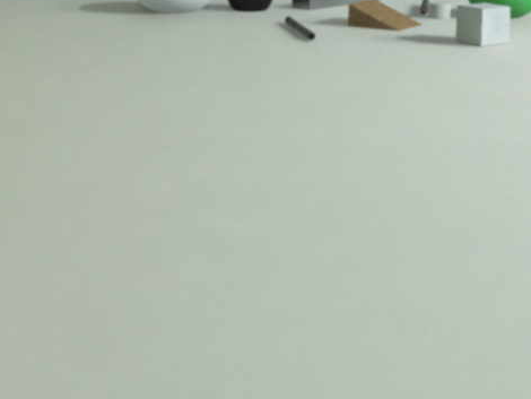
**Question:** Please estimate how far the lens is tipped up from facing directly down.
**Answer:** About 73 degrees

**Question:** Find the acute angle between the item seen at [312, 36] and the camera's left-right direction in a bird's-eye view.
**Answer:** About 80 degrees

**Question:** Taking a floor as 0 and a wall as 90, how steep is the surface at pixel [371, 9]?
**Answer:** About 21 degrees

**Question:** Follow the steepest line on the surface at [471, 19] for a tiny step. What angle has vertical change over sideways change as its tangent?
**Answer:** About 90 degrees

